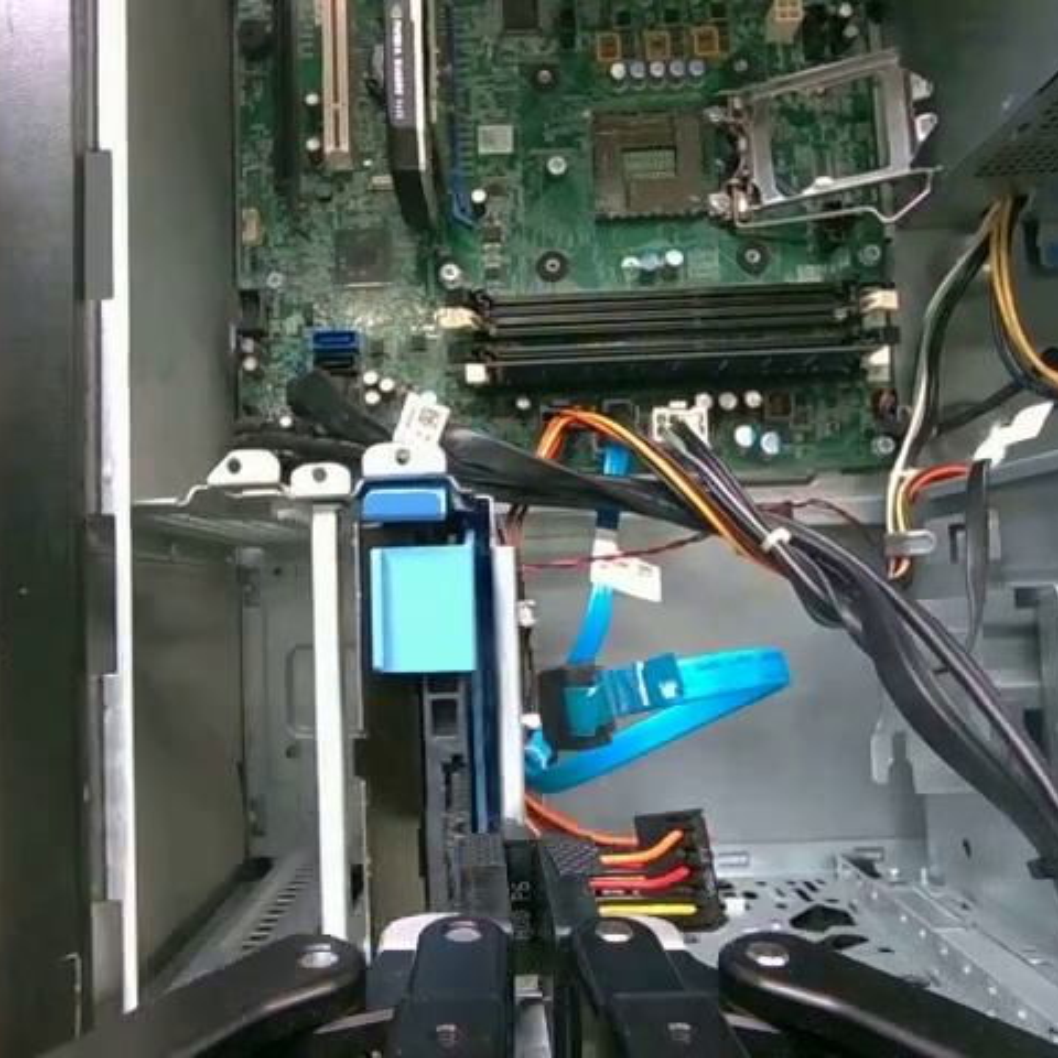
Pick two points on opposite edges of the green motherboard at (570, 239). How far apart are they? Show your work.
True span ≈ 24.1 cm
Edges: (239, 239), (884, 239)
Span in pixels = 884 - 239 = 645 px
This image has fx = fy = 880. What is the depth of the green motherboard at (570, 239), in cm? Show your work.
Depth = focal length · true span / span in pixels = 880 · 24.1 / 645 = 32.9 cm
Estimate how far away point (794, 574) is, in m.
0.259
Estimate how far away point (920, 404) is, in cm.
31.3
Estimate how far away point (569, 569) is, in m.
0.333
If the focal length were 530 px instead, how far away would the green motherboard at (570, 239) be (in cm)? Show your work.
Depth = focal length · true span / span in pixels = 530 · 24.1 / 645 = 19.8 cm
